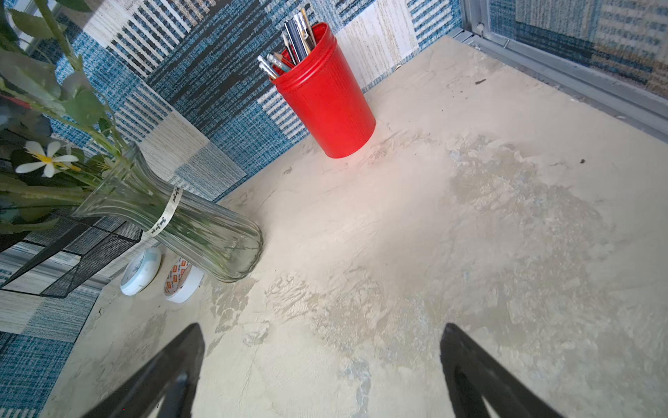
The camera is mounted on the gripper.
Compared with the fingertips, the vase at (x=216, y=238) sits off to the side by 16.1 cm left.
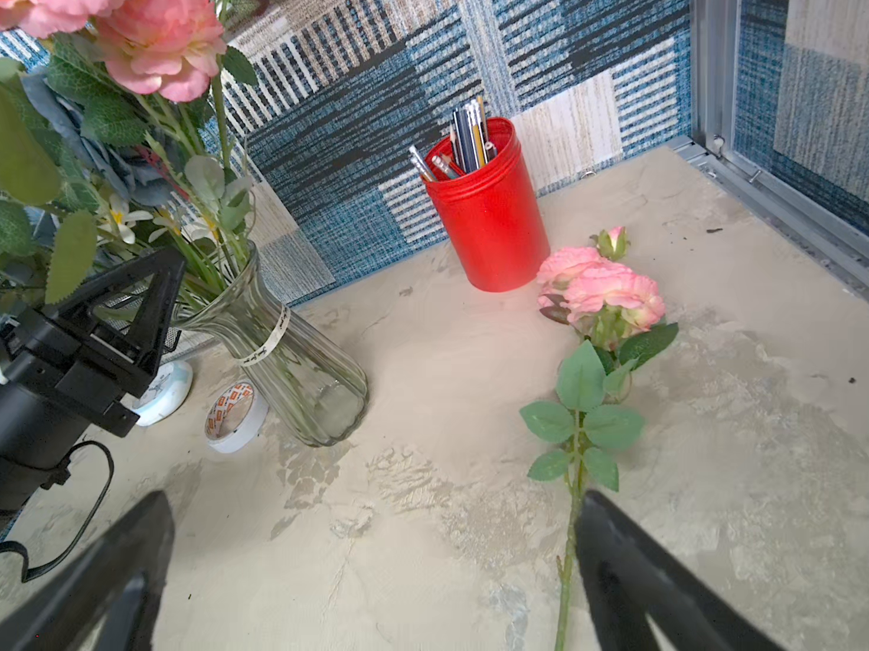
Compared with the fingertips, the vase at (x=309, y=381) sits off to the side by 8.1 cm left.
